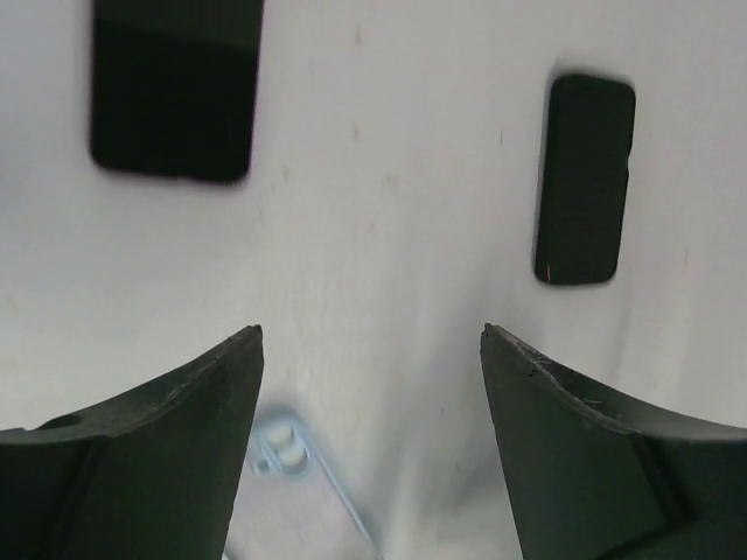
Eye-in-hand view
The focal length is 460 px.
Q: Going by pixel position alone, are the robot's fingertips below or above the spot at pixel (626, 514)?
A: The robot's fingertips appear above the spot at pixel (626, 514) in the shot.
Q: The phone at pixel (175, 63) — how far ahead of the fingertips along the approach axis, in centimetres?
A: Still 12.6 centimetres.
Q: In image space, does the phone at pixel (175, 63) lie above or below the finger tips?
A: In the picture, the phone at pixel (175, 63) is above the finger tips.
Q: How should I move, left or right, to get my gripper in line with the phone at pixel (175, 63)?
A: Pretty sure it's left.
